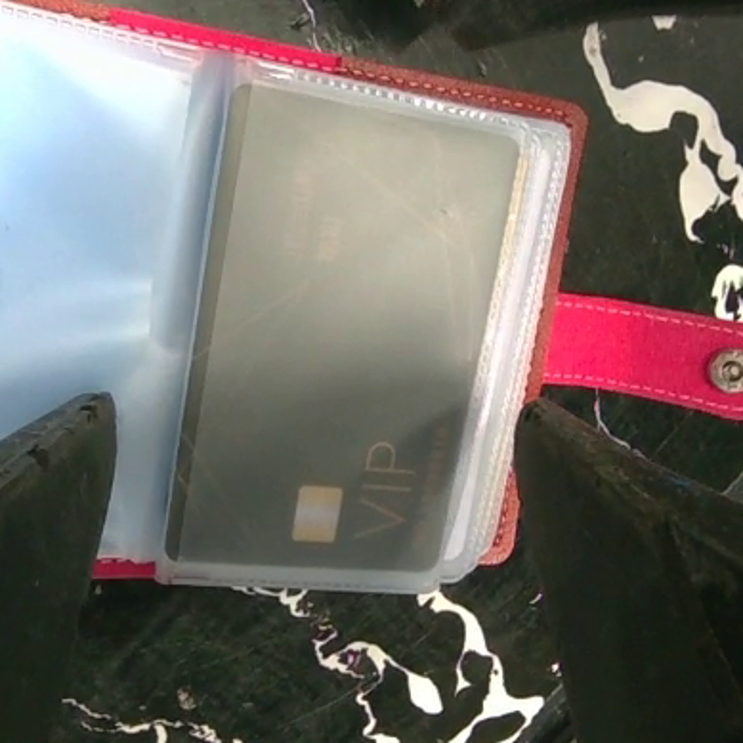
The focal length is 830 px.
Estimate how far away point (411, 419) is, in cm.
15.6
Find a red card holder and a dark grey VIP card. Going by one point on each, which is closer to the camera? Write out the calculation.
Red card holder: pixel (615, 346), depth ≈ 19.1 cm
Dark grey VIP card: pixel (363, 199), depth ≈ 14.5 cm
Compare the depths: 14.5 < 19.1
Closer: dark grey VIP card
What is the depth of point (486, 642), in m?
0.20
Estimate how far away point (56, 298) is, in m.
0.14
